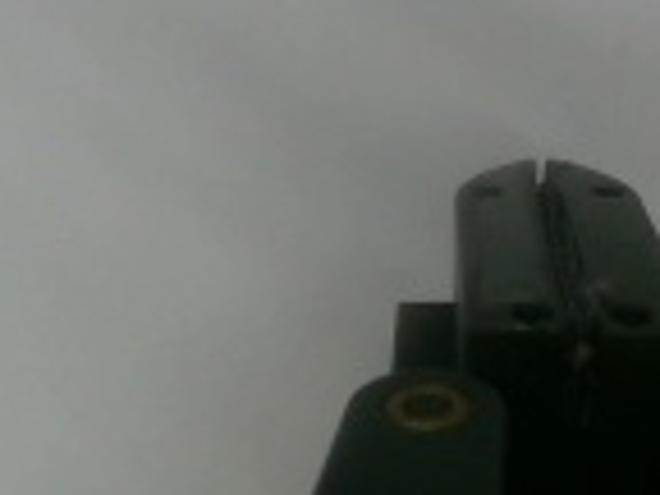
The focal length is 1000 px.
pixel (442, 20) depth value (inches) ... 5.5
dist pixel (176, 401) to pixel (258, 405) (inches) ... 0.4
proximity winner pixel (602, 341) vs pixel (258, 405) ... pixel (602, 341)
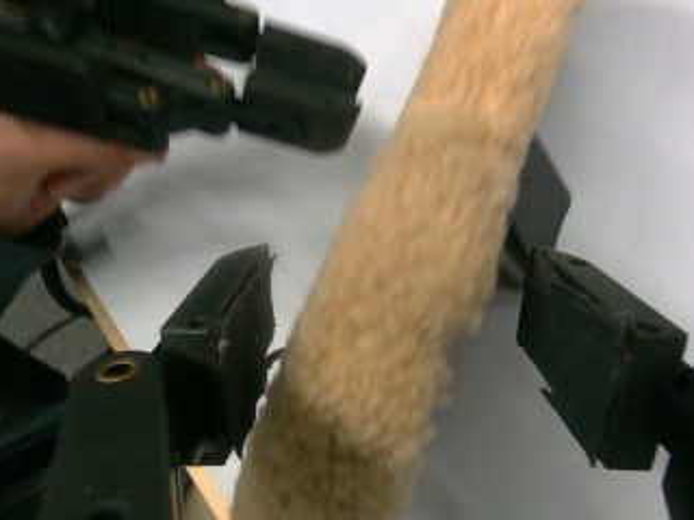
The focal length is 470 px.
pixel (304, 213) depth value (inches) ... 9.7
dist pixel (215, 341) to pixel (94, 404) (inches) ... 0.7
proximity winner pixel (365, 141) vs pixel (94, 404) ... pixel (94, 404)
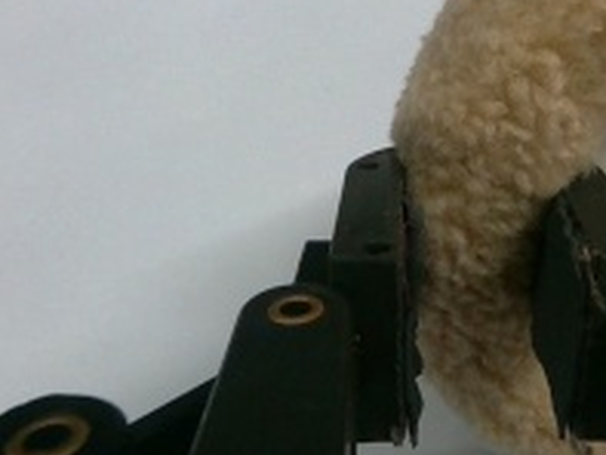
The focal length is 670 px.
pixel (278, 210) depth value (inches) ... 7.9
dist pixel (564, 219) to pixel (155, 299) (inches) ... 5.1
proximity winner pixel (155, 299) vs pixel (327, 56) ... pixel (155, 299)
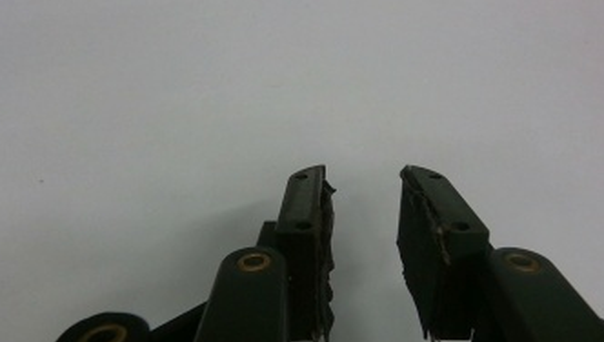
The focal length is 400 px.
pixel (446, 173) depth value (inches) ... 6.0
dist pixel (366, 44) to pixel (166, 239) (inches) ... 4.9
